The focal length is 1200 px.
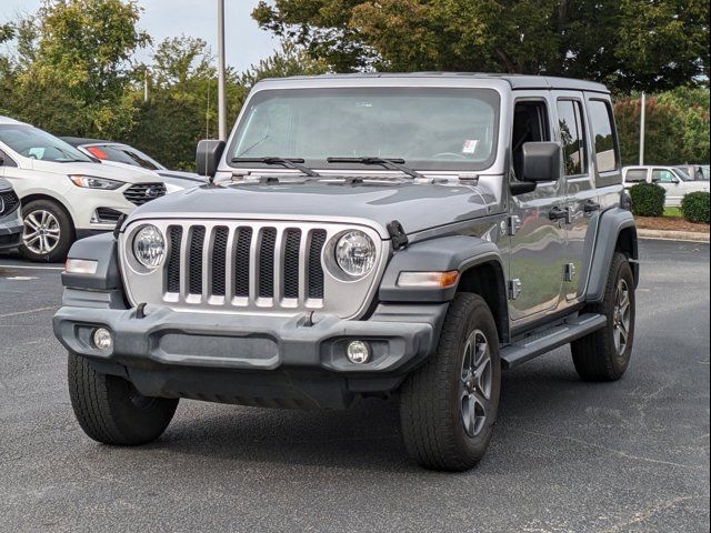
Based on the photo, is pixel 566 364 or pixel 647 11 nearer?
pixel 566 364

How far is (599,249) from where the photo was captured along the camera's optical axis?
7.73m

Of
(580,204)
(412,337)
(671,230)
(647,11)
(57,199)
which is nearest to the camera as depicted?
(412,337)

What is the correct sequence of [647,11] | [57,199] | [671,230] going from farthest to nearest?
[647,11], [671,230], [57,199]

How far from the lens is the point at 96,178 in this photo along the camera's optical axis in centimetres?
1639

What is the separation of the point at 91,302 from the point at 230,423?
148 cm

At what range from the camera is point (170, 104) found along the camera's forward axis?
1800 inches

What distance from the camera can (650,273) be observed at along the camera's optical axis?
16656 millimetres

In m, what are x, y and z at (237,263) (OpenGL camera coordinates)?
(-0.51, 0.01, -5.18)

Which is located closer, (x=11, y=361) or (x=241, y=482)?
(x=241, y=482)

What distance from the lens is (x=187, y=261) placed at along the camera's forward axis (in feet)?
17.3

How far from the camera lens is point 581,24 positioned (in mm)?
31906

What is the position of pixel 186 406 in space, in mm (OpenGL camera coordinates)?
(-1007, -835, -7156)

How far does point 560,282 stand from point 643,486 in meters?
2.08

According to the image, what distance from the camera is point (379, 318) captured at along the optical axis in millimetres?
5078

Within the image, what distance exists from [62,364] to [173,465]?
317cm

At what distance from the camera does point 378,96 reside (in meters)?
6.81

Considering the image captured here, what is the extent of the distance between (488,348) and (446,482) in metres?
0.70

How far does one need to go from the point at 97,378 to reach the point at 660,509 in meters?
2.62

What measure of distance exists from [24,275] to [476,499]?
35.4 ft

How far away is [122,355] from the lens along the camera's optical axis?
5234 mm

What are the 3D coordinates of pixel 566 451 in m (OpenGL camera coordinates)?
(1.05, -0.92, -6.00)

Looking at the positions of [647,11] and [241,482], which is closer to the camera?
[241,482]
